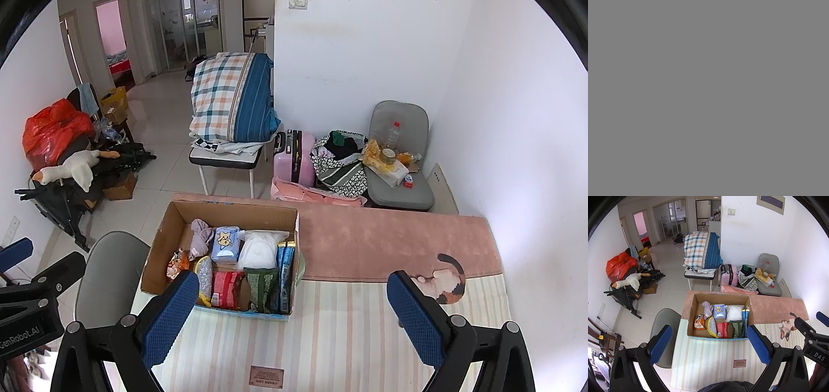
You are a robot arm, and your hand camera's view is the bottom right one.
Any idea how wide the blue tissue pack at (x=720, y=311) is?

About 74 mm

